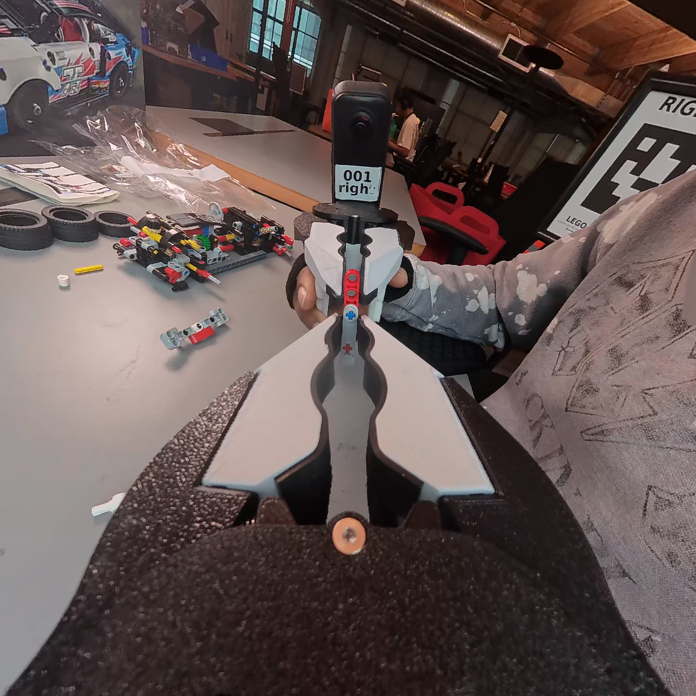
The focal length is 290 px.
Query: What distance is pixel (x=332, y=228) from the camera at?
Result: about 21.3 cm
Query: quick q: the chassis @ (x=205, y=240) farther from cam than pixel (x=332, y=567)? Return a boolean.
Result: true
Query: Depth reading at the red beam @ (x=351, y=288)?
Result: about 14.4 cm
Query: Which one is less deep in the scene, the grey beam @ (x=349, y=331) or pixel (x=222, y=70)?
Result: the grey beam @ (x=349, y=331)
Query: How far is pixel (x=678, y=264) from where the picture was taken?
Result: about 21.7 cm
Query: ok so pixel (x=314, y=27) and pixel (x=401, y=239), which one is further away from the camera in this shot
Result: pixel (x=314, y=27)
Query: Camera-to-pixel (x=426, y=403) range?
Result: about 8.5 cm
